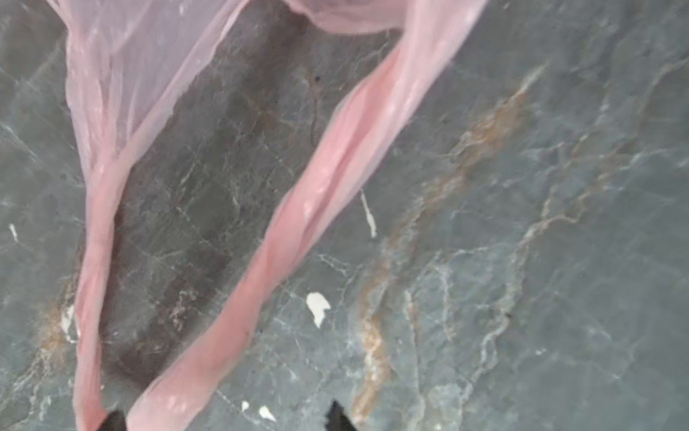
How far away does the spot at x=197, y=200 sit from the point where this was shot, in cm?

13.7 centimetres

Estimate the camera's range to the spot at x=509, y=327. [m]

0.155 metres

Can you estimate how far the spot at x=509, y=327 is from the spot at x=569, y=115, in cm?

6.6 centimetres

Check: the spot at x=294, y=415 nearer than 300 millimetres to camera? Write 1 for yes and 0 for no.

1

